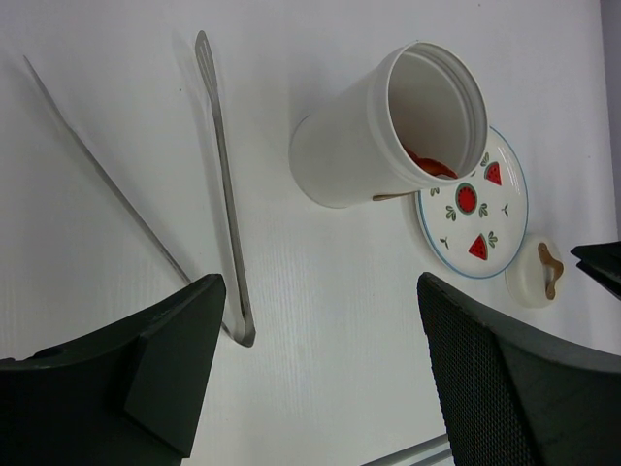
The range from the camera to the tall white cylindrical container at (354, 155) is 29.3 centimeters.
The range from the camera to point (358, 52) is 43.0 centimeters.
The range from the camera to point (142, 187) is 31.3 centimeters.
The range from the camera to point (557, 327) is 58.1 centimeters.
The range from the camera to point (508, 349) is 7.7 centimeters.
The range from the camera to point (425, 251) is 45.9 centimeters.
